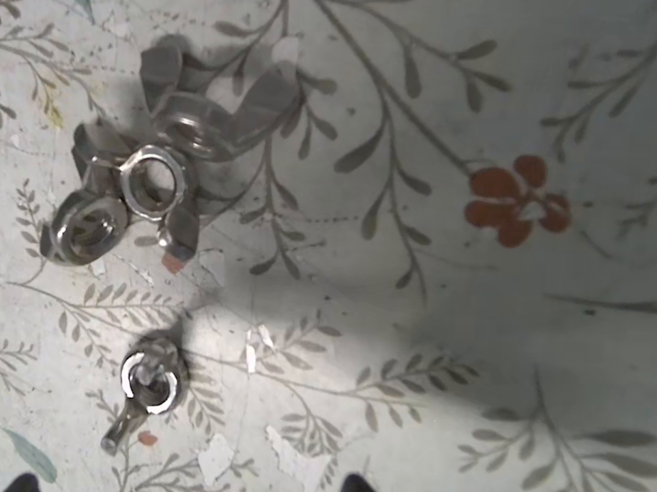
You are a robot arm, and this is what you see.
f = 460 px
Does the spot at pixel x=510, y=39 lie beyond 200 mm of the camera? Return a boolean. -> False
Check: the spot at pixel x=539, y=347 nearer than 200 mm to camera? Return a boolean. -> True
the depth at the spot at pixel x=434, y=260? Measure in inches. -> I'd say 4.6 in.
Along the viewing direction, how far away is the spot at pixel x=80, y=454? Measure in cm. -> It's roughly 14.3 cm from the lens.
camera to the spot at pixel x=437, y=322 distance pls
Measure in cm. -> I'd estimate 12.1 cm.
